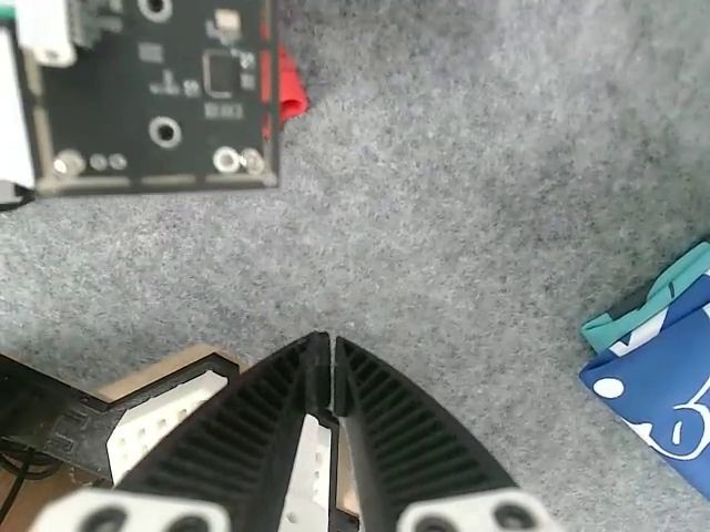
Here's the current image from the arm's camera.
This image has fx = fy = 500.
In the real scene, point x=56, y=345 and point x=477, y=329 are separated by 18.9 cm, point to point.
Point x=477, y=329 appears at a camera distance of 22.7 cm.
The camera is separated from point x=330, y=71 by 18.5 cm.
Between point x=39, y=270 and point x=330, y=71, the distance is 14.7 cm.
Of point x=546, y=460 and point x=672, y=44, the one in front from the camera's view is point x=672, y=44.
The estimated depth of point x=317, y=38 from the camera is 18.1 cm.
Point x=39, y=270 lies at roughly 21.1 cm from the camera.
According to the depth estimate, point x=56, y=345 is 22.4 cm from the camera.
